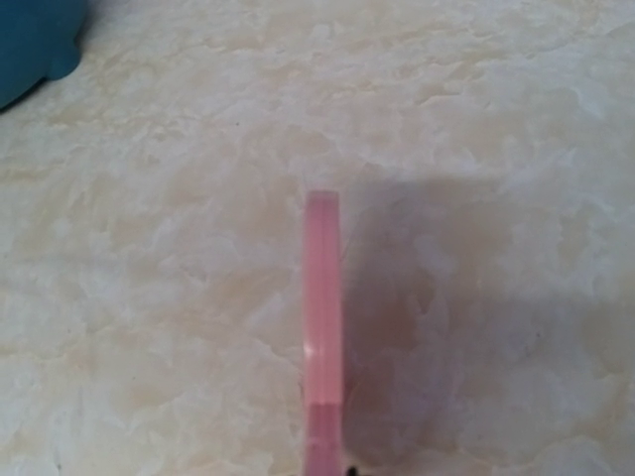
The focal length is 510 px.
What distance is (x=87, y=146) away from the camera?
33.3 cm

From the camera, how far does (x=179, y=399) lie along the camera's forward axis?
238 mm

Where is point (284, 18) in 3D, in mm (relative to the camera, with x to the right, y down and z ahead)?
(-21, -162, 354)

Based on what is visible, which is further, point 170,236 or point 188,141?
point 188,141

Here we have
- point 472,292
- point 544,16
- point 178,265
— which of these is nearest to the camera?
point 472,292

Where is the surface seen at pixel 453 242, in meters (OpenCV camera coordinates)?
(0.071, 0.002, 0.249)

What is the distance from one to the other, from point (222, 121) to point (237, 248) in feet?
0.308

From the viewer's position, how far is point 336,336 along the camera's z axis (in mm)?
125

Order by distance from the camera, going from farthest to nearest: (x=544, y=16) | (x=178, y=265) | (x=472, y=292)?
1. (x=544, y=16)
2. (x=178, y=265)
3. (x=472, y=292)

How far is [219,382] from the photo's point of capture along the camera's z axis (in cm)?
23.9

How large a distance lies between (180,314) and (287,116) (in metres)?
0.136

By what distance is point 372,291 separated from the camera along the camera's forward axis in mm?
245

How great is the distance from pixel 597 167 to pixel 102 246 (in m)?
0.287

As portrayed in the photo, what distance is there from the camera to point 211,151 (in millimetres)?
307

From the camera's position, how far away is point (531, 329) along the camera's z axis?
0.221 metres

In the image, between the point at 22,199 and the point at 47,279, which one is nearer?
the point at 47,279

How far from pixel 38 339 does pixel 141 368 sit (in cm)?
7.4

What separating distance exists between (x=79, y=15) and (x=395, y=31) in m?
0.253

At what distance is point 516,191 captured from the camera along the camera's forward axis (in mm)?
255

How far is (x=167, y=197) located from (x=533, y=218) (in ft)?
0.679

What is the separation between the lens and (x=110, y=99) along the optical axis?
13.81 inches

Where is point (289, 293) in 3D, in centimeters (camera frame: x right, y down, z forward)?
(-1.2, 2.8, 25.4)
